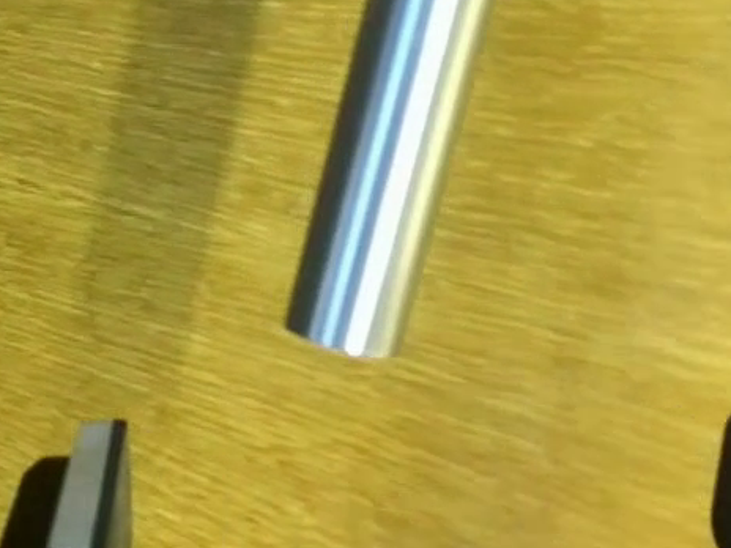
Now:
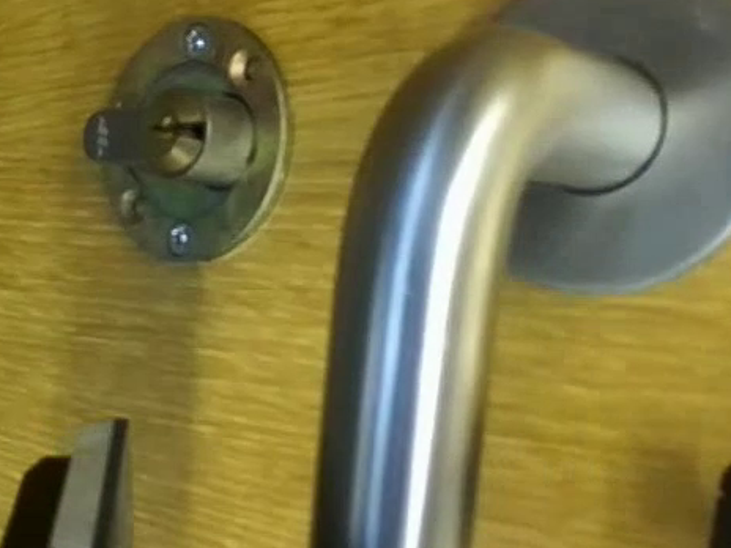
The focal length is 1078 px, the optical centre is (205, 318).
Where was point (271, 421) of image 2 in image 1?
out of view
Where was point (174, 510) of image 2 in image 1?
[236, 78]
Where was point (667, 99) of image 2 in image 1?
out of view
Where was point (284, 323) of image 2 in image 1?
out of view
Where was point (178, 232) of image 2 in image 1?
out of view
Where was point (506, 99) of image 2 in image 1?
out of view
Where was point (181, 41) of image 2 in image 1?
out of view
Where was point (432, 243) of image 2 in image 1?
out of view
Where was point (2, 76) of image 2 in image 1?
out of view
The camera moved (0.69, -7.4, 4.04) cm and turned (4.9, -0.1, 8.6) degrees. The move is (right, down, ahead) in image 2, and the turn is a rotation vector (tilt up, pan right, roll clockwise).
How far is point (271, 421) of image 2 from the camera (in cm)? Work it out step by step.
In image 1: out of view, so can't triangulate
Depth ≈ 20.0 cm
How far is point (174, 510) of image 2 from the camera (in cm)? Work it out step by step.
In image 1: (236, 78)
Lens distortion: small
Corrected for the turn = (236, 78) rotated by (-4.9, 0.1, -8.6) degrees = (209, 171)
Disparity in y = 171 - 510 = -339 px
Pixels from centre = 171 - 318 = -147 px
Depth = (focal length · move down - pixels from centre · move ahead) / disparity = (1078 · (-7.4) - (-147) · 4.04) / (-339) = (-7977.2 - (-593.88)) / (-339) = -7383.32 / (-339) = 21.8 cm
